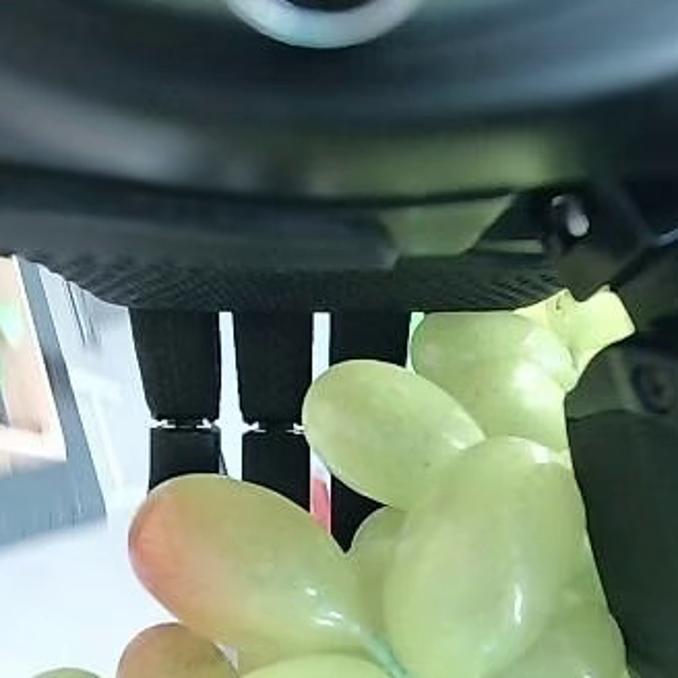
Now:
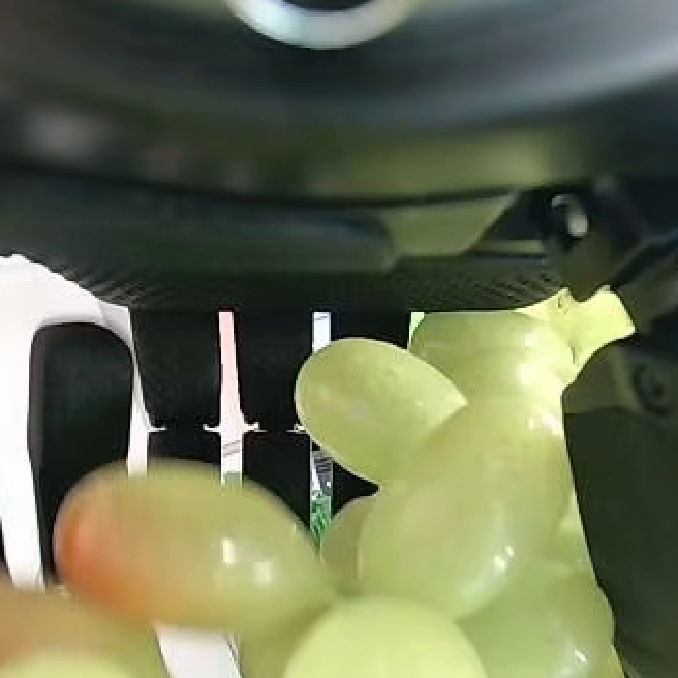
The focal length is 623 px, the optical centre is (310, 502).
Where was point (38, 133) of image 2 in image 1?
on the gripper
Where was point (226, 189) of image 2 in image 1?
on the gripper
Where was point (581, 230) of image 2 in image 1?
on the gripper
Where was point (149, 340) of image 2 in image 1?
on the gripper
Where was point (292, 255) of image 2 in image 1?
on the gripper
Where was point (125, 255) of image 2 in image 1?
on the gripper
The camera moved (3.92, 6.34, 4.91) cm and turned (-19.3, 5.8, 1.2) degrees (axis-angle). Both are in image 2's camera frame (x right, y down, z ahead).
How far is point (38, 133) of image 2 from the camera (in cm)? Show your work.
Same point in image 1: it moves with the camera, so can't triangulate
Depth by eye ≈ 4.6 cm
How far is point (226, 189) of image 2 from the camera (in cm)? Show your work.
Same point in image 1: it moves with the camera, so can't triangulate
Depth by eye ≈ 5.2 cm
